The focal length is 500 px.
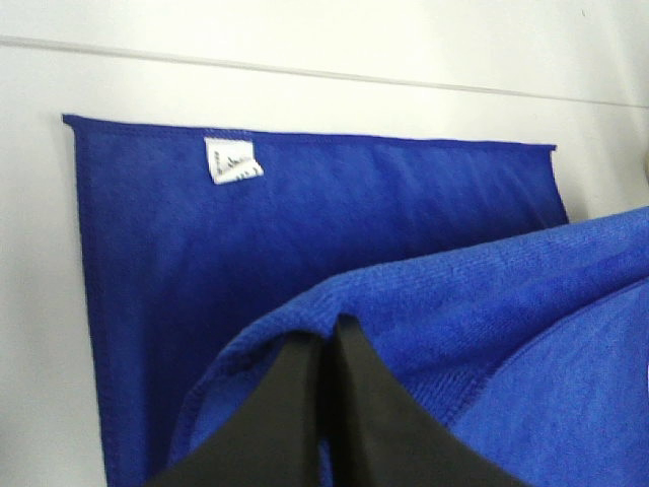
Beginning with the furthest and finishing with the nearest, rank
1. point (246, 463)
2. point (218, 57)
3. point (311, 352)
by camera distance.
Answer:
point (218, 57) > point (311, 352) > point (246, 463)

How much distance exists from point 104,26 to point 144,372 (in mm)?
161

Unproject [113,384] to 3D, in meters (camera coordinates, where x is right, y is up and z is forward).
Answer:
(-0.083, -0.064, 0.199)

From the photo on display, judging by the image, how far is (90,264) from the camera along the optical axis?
208 millimetres

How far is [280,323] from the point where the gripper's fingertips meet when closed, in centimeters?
1.9

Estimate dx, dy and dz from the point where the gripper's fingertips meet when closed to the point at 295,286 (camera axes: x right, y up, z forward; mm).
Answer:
(-13, -1, 129)

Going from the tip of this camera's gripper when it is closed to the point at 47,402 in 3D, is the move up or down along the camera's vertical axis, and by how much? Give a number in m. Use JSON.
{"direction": "down", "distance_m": 0.035}

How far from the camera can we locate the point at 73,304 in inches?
7.87

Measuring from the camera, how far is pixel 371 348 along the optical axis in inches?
3.92

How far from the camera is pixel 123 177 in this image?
0.734 ft

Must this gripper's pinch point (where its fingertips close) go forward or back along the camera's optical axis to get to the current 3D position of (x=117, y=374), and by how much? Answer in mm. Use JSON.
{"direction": "forward", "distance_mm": 80}

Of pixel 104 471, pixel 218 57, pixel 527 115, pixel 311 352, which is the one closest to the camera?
pixel 311 352

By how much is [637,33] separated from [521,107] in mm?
252

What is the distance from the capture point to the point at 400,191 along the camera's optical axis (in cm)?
30.3

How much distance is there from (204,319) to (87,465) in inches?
2.69

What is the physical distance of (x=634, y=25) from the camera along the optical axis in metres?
0.54

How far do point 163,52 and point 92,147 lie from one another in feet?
0.21

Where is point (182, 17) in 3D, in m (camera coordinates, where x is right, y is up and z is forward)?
(-0.073, 0.106, 0.263)

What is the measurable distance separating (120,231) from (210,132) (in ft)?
0.22

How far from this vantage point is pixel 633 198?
1.413 feet

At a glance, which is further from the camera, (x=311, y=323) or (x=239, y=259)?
(x=239, y=259)

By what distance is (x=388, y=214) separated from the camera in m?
0.29

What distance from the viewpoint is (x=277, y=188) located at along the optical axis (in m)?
0.26

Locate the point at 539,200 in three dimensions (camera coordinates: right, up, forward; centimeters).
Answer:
(15.9, 1.5, 36.8)

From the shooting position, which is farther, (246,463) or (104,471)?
(104,471)

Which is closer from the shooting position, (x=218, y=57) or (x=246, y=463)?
(x=246, y=463)
